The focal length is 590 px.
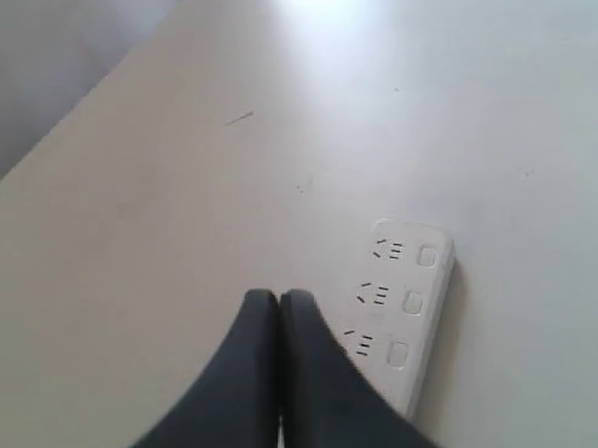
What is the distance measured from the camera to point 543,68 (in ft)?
1.961

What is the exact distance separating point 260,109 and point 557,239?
0.343 metres

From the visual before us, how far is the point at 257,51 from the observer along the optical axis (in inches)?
29.37

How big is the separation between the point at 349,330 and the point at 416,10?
0.432m

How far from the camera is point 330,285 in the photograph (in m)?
0.501

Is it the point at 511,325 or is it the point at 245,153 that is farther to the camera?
the point at 245,153

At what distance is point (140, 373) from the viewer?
19.57 inches

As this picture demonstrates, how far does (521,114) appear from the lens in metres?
0.567

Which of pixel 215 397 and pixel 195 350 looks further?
pixel 195 350

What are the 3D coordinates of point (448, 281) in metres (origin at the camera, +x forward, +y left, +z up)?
(0.482, -0.117, -0.045)

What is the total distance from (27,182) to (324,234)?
1.281 feet

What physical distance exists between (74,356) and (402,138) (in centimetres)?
36.4

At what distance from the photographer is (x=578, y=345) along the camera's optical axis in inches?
16.79

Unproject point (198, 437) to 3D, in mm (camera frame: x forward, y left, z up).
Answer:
(73, 12, -25)

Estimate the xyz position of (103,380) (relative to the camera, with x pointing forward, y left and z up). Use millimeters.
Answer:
(502, 163, -130)

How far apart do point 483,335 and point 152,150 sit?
41.2 centimetres

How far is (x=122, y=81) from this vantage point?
785 millimetres

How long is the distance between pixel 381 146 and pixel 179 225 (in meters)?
0.215

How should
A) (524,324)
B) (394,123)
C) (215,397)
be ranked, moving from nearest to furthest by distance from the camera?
(215,397) < (524,324) < (394,123)

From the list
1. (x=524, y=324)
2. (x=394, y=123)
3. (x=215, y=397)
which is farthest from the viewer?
(x=394, y=123)

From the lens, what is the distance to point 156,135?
2.263 feet

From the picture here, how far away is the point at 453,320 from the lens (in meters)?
0.461

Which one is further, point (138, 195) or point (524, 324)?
point (138, 195)
